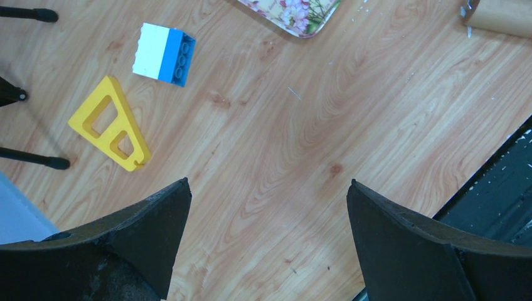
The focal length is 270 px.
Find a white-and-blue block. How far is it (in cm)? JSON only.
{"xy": [165, 50], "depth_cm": 33.0}
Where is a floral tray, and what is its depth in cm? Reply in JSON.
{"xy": [300, 15], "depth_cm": 32.0}
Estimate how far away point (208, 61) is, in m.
0.352
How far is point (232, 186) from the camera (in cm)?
35.4
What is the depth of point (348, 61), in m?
0.313
